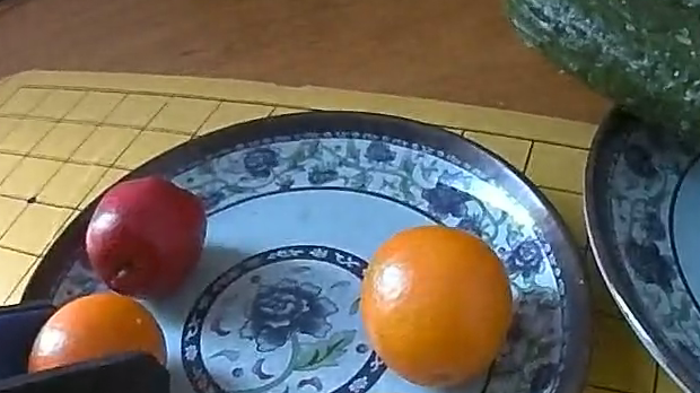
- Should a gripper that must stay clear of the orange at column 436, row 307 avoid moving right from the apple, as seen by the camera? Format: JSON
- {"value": "yes"}
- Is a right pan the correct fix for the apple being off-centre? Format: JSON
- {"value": "no"}
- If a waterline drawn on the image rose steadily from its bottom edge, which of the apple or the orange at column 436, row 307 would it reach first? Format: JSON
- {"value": "the orange"}
